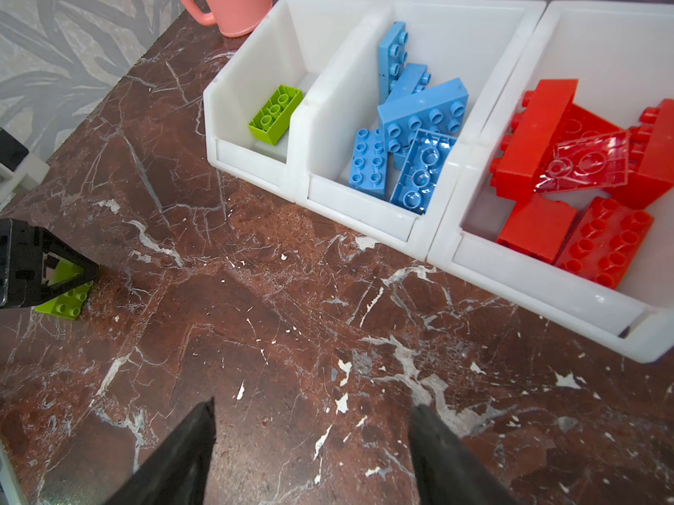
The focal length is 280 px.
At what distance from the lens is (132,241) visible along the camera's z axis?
314mm

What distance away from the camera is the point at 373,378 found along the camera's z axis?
21.1 centimetres

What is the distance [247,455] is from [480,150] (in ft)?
0.819

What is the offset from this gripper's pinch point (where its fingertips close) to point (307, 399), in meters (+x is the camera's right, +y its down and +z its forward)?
(-0.012, 0.053, 0.120)

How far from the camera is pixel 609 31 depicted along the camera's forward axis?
20.4cm

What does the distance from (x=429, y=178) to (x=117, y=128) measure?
474 millimetres

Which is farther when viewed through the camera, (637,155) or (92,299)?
(92,299)

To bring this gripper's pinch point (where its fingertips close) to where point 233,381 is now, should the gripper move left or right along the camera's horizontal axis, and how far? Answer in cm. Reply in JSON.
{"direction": "left", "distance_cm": 7.6}

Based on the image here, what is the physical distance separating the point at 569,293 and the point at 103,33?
2.500ft

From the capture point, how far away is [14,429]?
248 millimetres

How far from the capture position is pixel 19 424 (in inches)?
9.82

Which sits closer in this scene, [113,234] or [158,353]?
[158,353]

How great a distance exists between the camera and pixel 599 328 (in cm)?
17.2

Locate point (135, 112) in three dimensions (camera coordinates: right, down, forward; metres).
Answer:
(-0.323, -0.210, 0.423)

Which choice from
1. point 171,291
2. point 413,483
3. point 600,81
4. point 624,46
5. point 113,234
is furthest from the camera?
point 113,234

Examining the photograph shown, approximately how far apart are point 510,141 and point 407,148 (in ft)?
0.260

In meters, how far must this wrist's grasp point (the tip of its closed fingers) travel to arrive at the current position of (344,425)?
0.128

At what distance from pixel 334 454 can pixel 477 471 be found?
15.9 centimetres

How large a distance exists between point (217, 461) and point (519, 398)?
0.703ft

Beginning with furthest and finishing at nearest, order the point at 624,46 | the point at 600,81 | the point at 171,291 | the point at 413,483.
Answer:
the point at 171,291
the point at 600,81
the point at 624,46
the point at 413,483

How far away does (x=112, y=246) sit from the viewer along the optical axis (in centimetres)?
31.8

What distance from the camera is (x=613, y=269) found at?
19.1cm

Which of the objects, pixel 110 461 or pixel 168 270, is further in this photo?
pixel 168 270

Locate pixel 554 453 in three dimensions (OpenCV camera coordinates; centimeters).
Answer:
(12.6, 11.0, 18.0)

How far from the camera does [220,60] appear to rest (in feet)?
1.395

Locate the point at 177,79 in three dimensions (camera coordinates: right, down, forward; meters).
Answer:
(-0.258, -0.260, 0.434)

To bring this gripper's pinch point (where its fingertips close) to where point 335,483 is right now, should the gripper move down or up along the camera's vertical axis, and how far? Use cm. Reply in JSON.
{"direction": "down", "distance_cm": 9.4}
